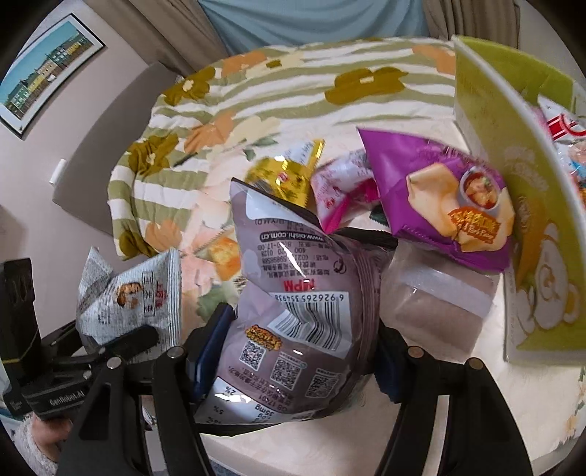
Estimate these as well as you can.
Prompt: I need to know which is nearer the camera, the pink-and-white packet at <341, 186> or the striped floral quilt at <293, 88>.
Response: The pink-and-white packet

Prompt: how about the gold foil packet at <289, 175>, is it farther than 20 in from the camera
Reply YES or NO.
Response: NO

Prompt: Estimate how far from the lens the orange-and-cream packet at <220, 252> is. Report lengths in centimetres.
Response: Roughly 18.8 cm

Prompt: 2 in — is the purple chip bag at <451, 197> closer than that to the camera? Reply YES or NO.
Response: NO

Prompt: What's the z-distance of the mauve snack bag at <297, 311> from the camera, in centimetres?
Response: Roughly 7.5 cm

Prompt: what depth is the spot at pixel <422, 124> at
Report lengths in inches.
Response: Roughly 9.0 in

